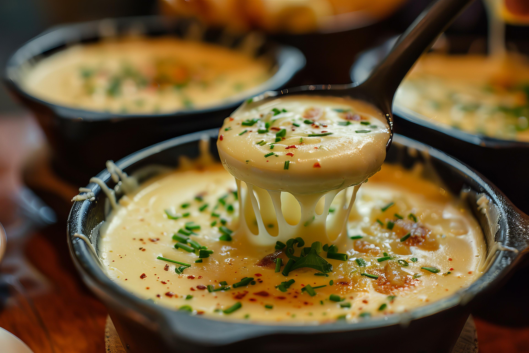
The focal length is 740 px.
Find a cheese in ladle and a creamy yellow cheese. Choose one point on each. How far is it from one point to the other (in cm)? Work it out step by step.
Cheese in ladle: pixel (301, 162), depth: about 25.1 cm
Creamy yellow cheese: pixel (243, 258), depth: about 27.8 cm
Difference across the image: about 4.1 cm
Depth difference = 27.8 - 25.1 = 2.7 cm
Straight-line distance = sqrt(difference across the image^2 + depth difference^2) = sqrt(4.1^2 + 2.7^2) = 4.9 cm
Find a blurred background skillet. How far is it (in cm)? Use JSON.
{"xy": [128, 126], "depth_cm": 34.8}
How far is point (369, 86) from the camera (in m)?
0.301
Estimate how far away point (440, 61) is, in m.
0.482
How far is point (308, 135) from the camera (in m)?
0.266
